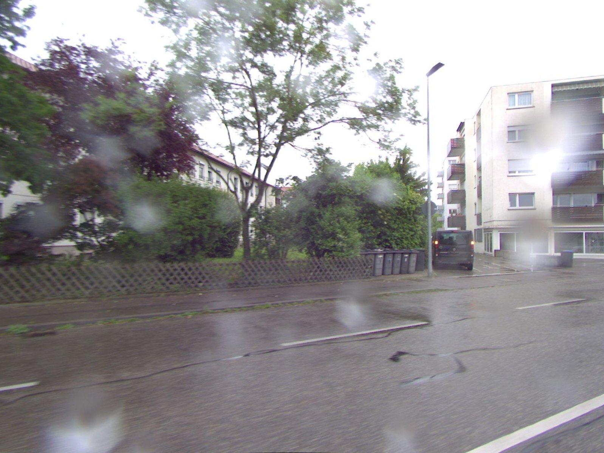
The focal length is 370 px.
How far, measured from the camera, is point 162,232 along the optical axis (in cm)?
976

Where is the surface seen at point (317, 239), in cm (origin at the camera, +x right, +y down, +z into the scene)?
(54, 45, 1316)

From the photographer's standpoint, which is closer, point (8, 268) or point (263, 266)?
point (8, 268)

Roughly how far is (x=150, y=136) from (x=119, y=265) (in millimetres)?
4921

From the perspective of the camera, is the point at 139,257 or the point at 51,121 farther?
the point at 51,121

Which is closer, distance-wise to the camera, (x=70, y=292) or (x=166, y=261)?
(x=70, y=292)

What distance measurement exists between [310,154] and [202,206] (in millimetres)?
4685

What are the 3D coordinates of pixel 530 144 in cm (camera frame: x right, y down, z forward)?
(1919, -660, 3181)

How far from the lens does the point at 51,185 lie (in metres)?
8.85

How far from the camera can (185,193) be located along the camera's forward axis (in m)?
10.4

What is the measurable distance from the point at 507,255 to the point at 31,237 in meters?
28.6

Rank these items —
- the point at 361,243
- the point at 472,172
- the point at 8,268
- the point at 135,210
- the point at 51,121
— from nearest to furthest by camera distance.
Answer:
the point at 8,268, the point at 135,210, the point at 51,121, the point at 361,243, the point at 472,172

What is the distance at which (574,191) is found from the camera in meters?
36.7

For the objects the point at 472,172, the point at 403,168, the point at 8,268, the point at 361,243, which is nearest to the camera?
the point at 8,268

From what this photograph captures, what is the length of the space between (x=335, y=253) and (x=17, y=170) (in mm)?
9306

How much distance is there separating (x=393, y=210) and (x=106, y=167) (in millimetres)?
11852

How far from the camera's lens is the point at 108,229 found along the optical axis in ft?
35.2

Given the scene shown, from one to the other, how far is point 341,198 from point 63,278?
920 centimetres

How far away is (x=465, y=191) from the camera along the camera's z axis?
41253 mm

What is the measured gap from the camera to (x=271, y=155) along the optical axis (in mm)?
11969

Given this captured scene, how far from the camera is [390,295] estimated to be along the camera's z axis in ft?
33.6

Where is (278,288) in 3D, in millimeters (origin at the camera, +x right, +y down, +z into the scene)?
(-693, 1729, 10685)

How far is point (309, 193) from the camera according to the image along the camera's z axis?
48.2ft
